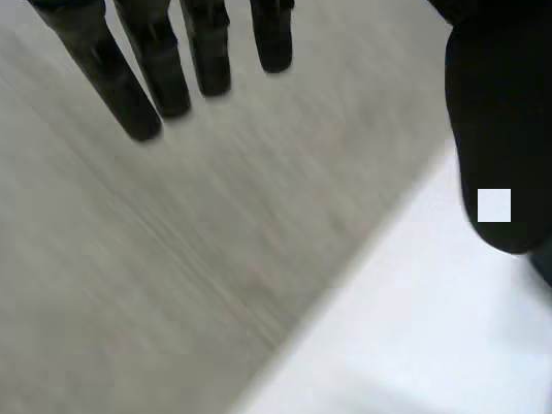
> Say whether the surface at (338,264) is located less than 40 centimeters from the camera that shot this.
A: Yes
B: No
B
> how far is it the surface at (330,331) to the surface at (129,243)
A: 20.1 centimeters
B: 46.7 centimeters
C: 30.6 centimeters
C
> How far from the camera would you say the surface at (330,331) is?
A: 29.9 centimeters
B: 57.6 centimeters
B
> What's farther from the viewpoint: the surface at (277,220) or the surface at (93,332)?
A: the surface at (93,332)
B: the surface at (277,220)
B
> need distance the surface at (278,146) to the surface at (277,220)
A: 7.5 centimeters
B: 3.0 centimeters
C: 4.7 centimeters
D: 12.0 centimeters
D
